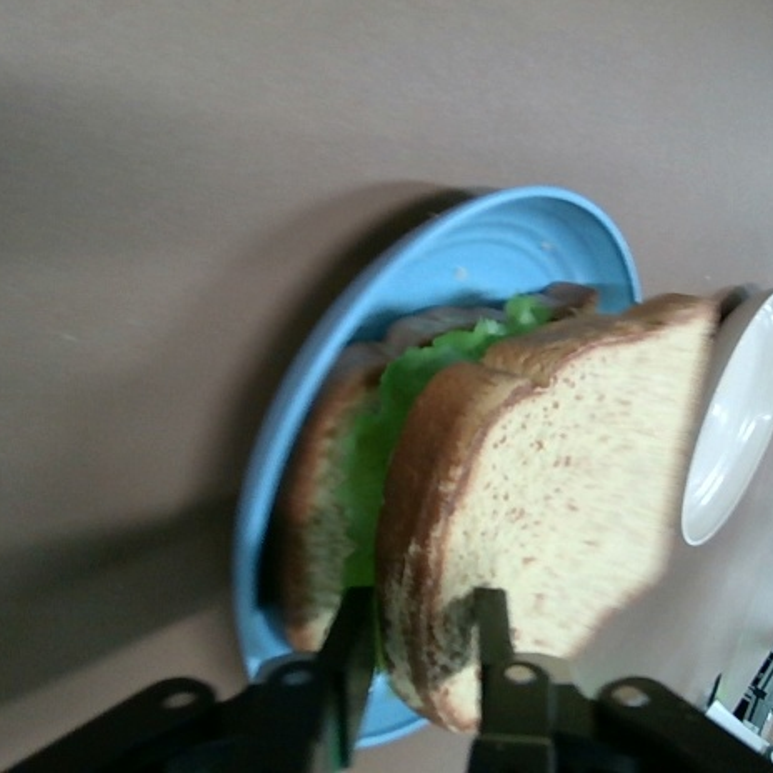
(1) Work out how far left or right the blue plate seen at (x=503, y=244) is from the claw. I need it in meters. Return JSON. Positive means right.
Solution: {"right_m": 0.023}
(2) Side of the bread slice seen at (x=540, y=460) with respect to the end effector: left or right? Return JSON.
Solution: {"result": "right"}
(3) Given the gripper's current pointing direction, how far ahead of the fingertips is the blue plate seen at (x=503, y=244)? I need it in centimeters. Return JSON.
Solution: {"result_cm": 6.6}
